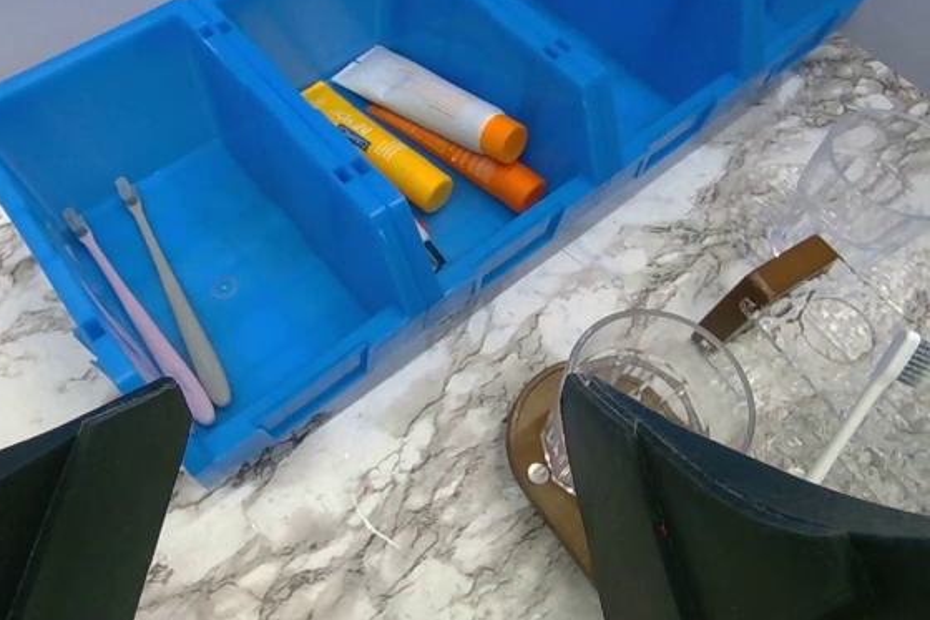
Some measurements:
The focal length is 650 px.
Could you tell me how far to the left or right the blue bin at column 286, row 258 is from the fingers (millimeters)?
Left: 70 mm.

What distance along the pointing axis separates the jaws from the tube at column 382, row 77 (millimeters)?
364 mm.

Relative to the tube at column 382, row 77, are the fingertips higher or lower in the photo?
Lower.

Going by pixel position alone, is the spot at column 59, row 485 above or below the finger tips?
Below.

